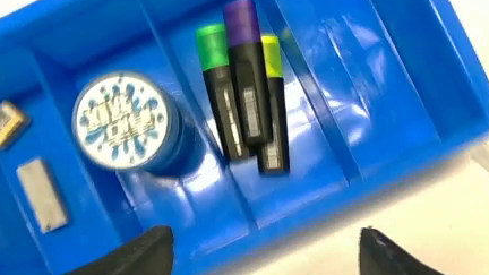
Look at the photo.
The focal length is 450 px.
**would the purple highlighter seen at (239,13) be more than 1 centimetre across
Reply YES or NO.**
YES

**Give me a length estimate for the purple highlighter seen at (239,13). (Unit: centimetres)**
10.7 centimetres

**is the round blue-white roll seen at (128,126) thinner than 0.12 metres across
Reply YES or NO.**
YES

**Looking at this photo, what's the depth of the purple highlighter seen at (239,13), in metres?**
0.321 metres

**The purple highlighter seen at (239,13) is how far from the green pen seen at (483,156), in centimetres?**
22.1 centimetres

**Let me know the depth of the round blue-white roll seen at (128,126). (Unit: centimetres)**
28.0 centimetres

